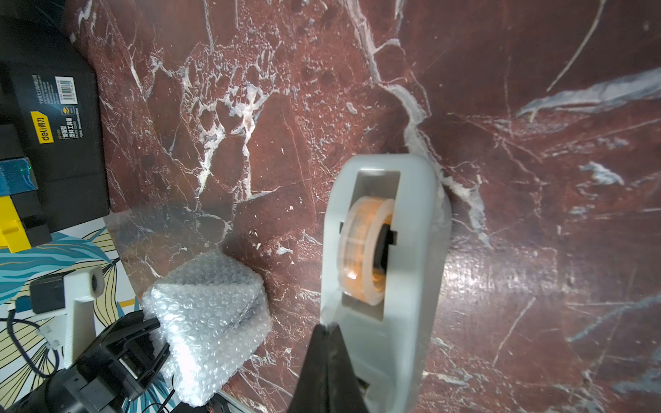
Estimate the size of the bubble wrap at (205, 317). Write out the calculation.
True span ≈ 12.5 cm
Opposite edges: (173, 270), (239, 366)
Span in the image = √((239 − 173)² + (366 − 270)²) = 116 px
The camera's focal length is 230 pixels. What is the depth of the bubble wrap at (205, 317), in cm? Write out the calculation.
Distance = focal length × true span / span in the image = 230 × 12.5 / 116 = 24.8 cm
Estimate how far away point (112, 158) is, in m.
0.448
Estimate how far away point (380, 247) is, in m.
0.099
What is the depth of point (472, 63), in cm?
12.3
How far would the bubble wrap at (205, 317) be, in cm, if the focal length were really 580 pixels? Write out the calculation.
Distance = focal length × true span / span in the image = 580 × 12.5 / 116 = 62.5 cm
